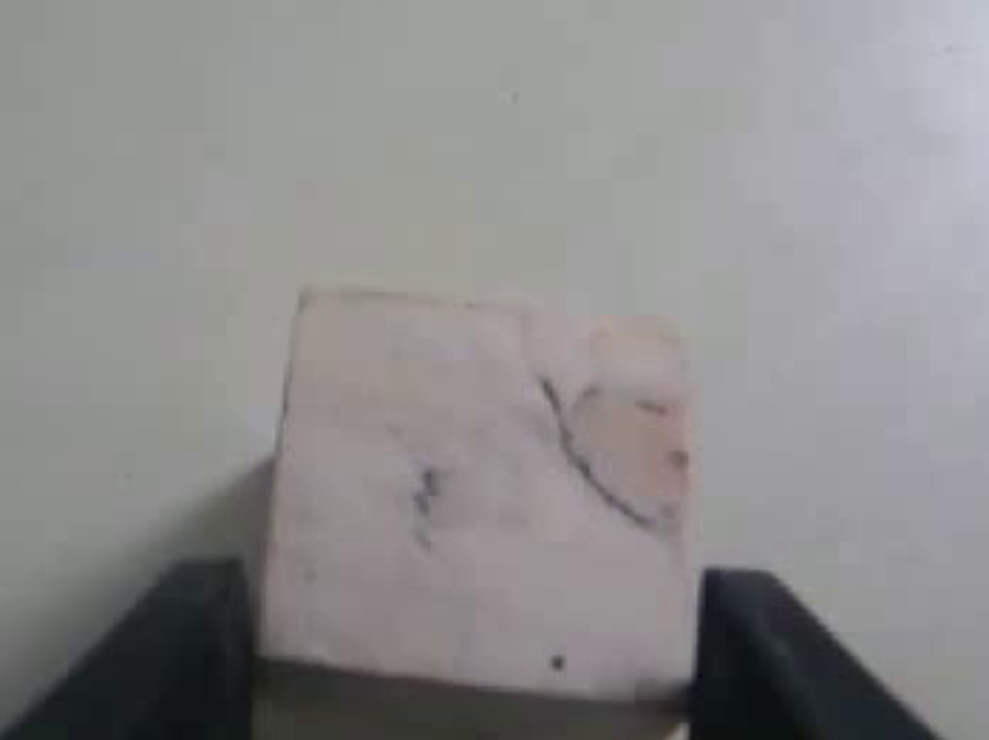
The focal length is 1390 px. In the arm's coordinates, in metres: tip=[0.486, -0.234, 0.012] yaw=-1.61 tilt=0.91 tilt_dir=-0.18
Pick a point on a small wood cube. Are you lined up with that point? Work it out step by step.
Small wood cube: pixel (480, 588)
Going straight down, the gripper lands at: (490, 670)
Error right in the picture ≈ -0.003 m
Error up in the picture ≈ 0.003 m
Picture right, in the arm's axes = (cos(yaw), sin(yaw)) = (cos(-1.61), sin(-1.61)) = (-0.039, -0.999)
Picture up, in the arm's axes = (-sin(yaw), cos(yaw)) = (0.999, -0.039)
Move = error right × picture right + error up × picture up = -0.003 × (-0.039, -0.999) + 0.003 × (0.999, -0.039) = (0.003, 0.003) m
New position = tip + move = (0.486, -0.234) + (0.003, 0.003) = (0.489, -0.231) m
Distance to move = √(0.003² + 0.003²) = 0.004 m
Lined up (within 0.02 m)? 0.004 < 0.02, so yes
